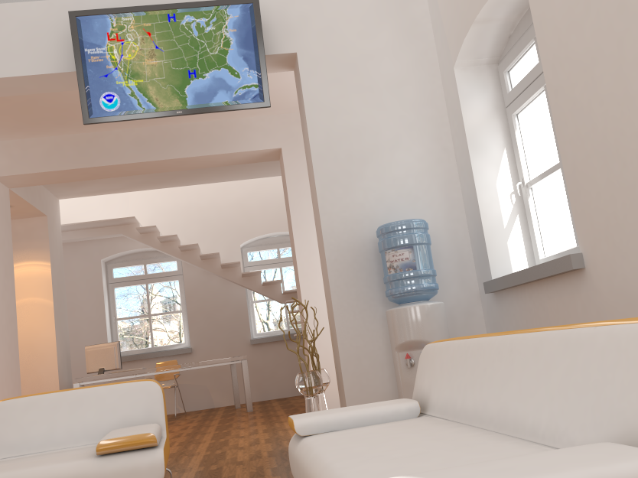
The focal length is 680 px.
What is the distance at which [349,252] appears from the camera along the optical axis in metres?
5.07

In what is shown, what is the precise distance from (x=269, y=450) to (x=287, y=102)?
3876 millimetres

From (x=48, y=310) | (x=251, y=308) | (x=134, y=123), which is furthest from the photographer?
(x=251, y=308)

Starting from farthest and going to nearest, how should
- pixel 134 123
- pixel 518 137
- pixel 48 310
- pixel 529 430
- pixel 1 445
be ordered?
pixel 48 310 → pixel 134 123 → pixel 518 137 → pixel 1 445 → pixel 529 430

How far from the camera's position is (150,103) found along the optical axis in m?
5.03

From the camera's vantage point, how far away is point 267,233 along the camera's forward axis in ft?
37.8

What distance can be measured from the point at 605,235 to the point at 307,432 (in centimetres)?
173

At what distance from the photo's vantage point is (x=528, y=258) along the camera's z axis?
4.89 metres

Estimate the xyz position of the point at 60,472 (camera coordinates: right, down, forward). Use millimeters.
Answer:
(-1130, 1018, 2962)

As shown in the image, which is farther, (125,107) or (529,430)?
(125,107)

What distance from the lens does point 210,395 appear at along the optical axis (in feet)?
36.0

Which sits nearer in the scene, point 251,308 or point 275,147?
point 275,147

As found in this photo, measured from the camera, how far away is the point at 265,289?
10.7 metres

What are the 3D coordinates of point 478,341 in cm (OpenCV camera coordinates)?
(57, 37, 244)

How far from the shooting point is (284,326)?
13374 mm

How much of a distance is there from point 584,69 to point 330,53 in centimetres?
245

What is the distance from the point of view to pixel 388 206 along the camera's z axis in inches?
203

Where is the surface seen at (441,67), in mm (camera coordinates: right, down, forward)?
(970, -1354, 5352)

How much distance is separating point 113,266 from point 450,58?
26.2 ft

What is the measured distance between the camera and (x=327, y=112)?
17.2 feet

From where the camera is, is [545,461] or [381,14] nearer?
[545,461]

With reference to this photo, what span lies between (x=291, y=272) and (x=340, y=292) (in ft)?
28.2

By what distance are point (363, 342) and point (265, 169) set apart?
214 inches
